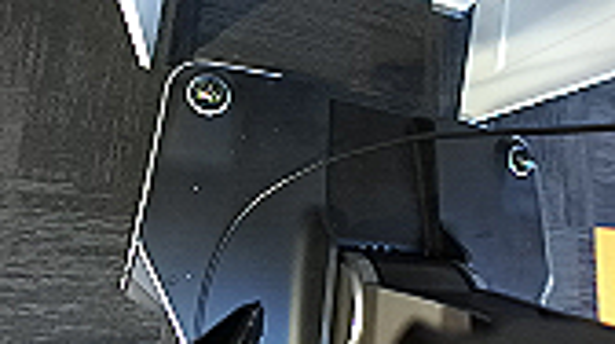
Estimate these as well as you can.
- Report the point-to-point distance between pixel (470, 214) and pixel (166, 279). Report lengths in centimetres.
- 45.6 cm
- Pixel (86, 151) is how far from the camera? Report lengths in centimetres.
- 61.5 cm
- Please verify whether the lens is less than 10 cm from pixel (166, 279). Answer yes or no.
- No
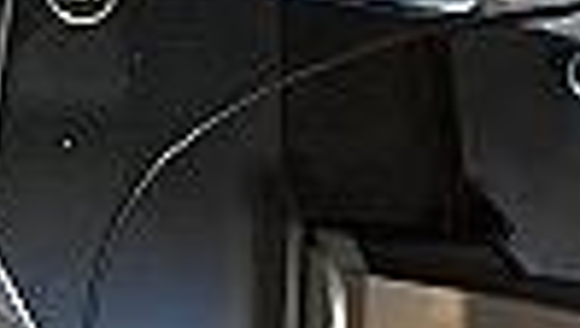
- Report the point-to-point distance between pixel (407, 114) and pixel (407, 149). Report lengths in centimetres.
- 3.9 cm
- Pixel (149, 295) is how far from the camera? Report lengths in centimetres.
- 38.1 cm
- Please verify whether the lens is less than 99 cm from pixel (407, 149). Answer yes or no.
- Yes
